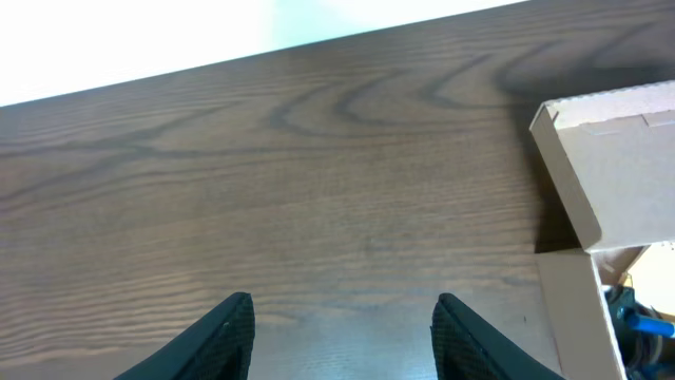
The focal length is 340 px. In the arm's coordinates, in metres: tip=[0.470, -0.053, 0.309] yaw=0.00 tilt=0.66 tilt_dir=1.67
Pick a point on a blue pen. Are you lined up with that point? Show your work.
Blue pen: pixel (643, 323)
Spot straight below the gripper: (357, 273)
Error right in the image ≈ 0.296 m
Error up in the image ≈ -0.046 m
Image right, in the arm's axes = (cos(yaw), sin(yaw)) = (cos(0.00), sin(0.00)) = (1.000, 0.000)
Image up, in the arm's axes = (-sin(yaw), cos(yaw)) = (0.000, 1.000)
Move = error right · image right + error up · image up = 0.296 · (1.000, 0.000) + (-0.046) · (0.000, 1.000) = (0.296, -0.046) m
New position = tip + move = (0.470, -0.053) + (0.296, -0.046) = (0.766, -0.099) m
Distance to move = √(0.296² + (-0.046)²) = 0.300 m
Lined up (within 0.02 m)? 0.300 ≥ 0.02, so no
